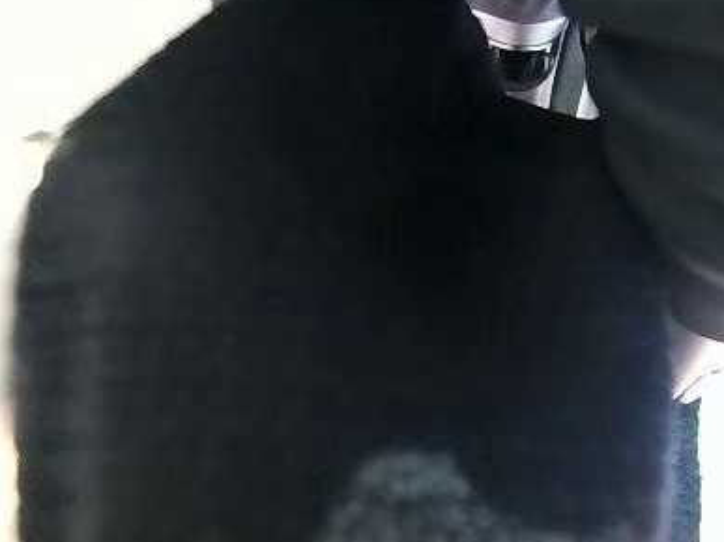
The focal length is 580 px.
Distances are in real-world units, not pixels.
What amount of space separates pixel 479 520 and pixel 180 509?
39mm

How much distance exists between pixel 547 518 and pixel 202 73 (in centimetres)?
9.2

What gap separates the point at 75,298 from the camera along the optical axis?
3.91 inches

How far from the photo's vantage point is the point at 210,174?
0.317 feet

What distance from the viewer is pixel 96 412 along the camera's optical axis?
88mm

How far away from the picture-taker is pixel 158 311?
0.329 ft

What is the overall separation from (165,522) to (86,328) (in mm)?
34

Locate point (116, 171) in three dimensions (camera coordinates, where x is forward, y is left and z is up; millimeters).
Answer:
(98, 37, 15)

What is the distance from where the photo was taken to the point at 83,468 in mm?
85

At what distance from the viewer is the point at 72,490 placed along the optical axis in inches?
3.34

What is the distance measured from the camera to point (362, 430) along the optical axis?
8.0 centimetres

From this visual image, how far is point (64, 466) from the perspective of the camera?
0.087 m

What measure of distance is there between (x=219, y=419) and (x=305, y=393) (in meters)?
0.012

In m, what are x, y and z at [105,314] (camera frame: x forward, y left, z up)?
(0.097, 0.039, -0.007)

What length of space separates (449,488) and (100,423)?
0.050 metres

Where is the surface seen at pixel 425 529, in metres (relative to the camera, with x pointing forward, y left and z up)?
(0.073, -0.008, -0.034)

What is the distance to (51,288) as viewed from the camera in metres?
0.100
